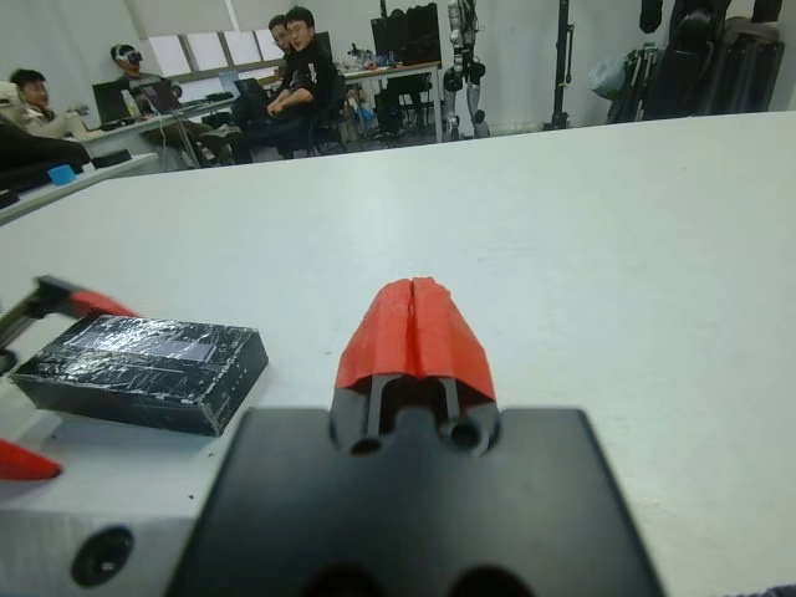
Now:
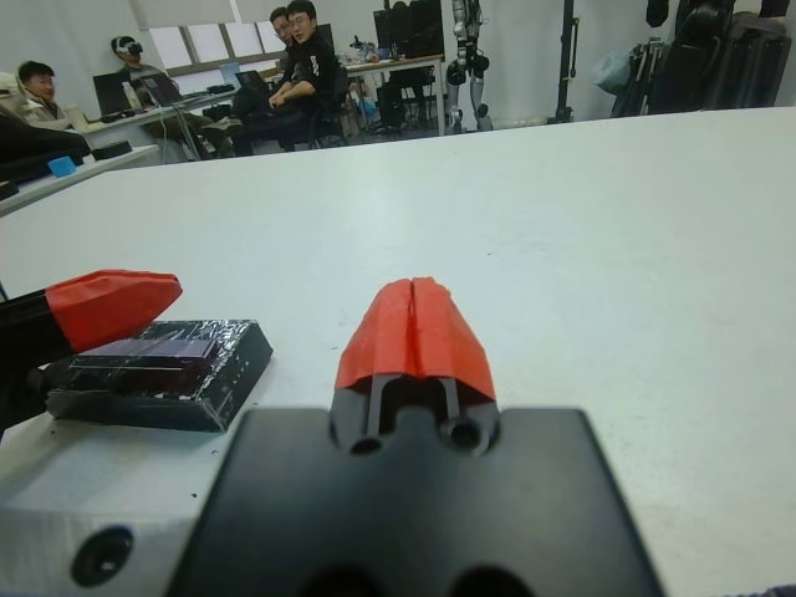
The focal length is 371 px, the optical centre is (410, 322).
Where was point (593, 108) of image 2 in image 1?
[589, 113]
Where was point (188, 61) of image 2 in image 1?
[187, 69]
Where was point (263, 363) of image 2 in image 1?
[259, 370]
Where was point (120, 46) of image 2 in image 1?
[119, 55]
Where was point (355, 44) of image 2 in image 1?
[352, 51]
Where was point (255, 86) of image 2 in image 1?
[254, 94]
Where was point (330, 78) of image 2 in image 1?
[328, 86]
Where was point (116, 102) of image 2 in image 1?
[115, 110]
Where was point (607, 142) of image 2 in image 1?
[599, 148]
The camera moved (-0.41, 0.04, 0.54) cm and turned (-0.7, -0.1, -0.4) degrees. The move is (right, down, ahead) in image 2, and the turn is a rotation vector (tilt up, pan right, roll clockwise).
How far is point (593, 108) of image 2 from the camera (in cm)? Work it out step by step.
Same point in image 1: (589, 113)
Lens distortion: small
Without the rotation = (589, 113) rotated by (0.7, 0.1, 0.4) degrees = (593, 108)
Parallax in x = 593 - 593 = 0 px, too small to triangulate
Estimated depth ~ 255.4 cm
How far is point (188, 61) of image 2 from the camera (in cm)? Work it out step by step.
Same point in image 1: (187, 69)
Lens distortion: small
Without the rotation = (187, 69) rotated by (0.7, 0.1, 0.4) degrees = (188, 61)
Parallax in x = 188 - 188 = 0 px, too small to triangulate
Estimated depth ~ 301.0 cm
